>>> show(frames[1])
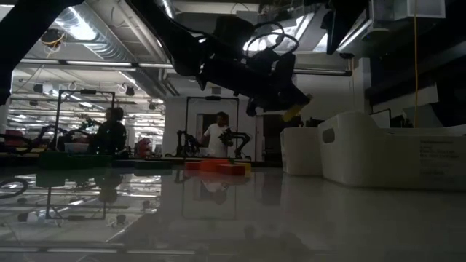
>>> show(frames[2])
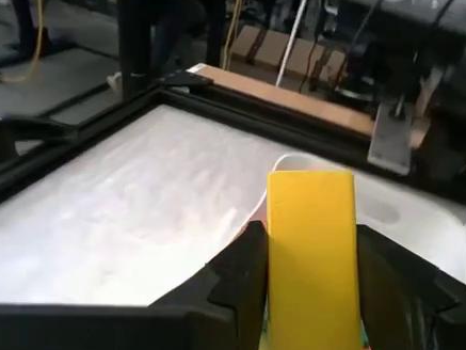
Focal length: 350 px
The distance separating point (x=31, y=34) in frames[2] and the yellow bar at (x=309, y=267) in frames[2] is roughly 318 centimetres.
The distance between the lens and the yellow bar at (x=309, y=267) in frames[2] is 9 centimetres.
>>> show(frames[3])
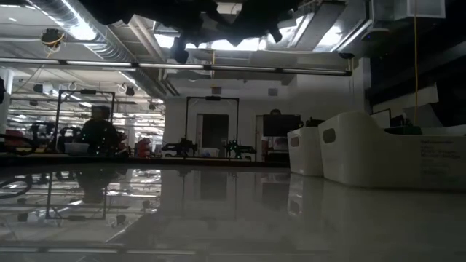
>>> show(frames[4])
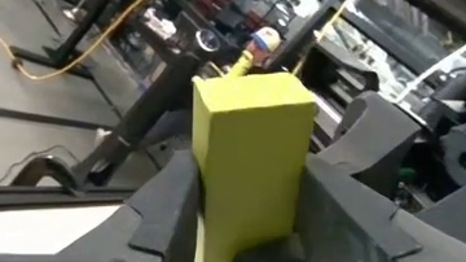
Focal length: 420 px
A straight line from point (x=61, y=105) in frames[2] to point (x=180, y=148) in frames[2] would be 209 centimetres long.
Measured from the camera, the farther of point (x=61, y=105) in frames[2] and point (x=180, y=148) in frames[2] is point (x=61, y=105) in frames[2].
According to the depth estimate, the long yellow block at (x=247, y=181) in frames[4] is 10 centimetres from the camera.
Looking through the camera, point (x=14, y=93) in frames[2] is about 224 centimetres away.
